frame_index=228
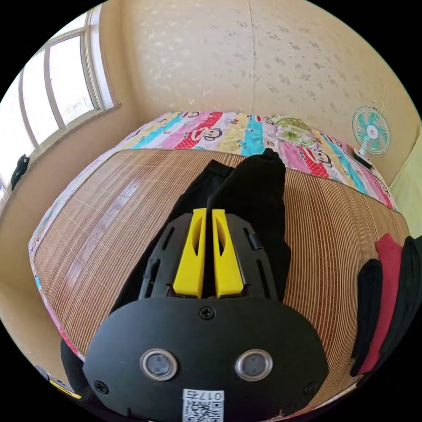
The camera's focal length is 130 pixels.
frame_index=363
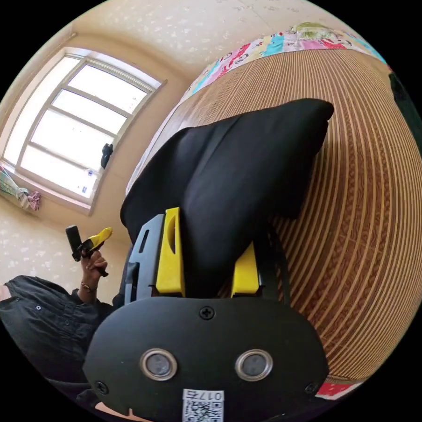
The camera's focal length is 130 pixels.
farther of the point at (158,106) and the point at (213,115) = point at (158,106)
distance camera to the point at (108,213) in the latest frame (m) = 1.206
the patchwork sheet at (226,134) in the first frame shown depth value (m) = 0.615
